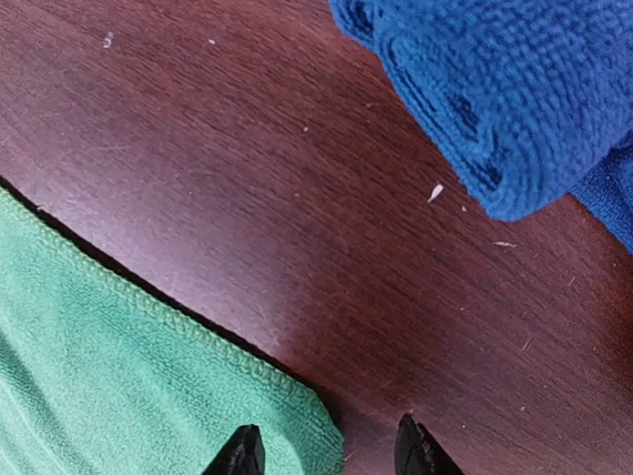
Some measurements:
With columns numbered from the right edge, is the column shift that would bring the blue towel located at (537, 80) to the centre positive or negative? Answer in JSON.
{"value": "positive"}
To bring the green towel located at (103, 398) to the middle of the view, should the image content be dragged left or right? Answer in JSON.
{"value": "right"}
